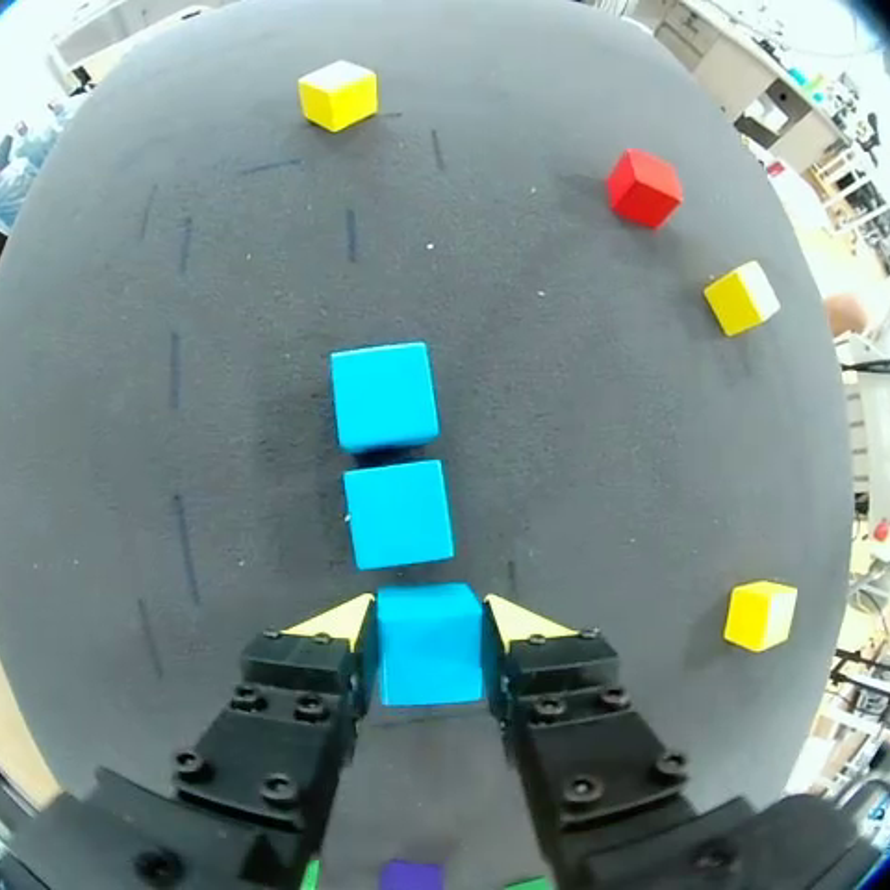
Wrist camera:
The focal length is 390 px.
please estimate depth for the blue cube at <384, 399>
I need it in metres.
0.117 m
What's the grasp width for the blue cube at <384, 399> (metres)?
0.031 m
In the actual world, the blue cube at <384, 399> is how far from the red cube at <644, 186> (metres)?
0.167 m
